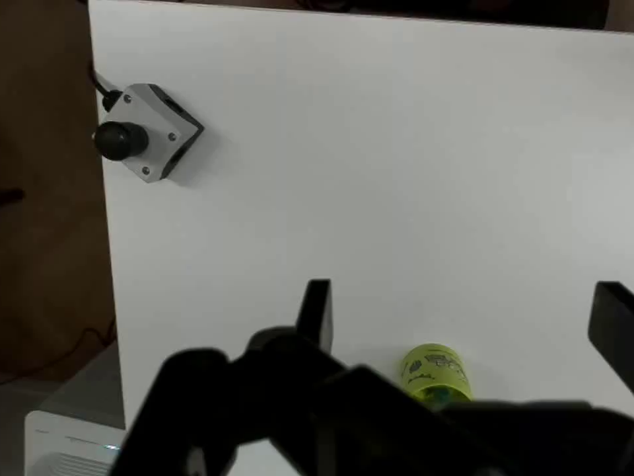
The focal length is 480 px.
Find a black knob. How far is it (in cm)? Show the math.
Pixel: (120, 139)
Edges: (119, 160), (122, 122)
Size in the image = sqrt((122 - 119)^2 + (160 - 122)^2) = 38 px
True size ≈ 3.8 cm
Distance from the camera = focal length * true size / size in the image = 480 * 3.8 / 38 = 48.0 cm
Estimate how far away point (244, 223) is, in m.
0.586
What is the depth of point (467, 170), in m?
0.558
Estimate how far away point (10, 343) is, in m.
1.527
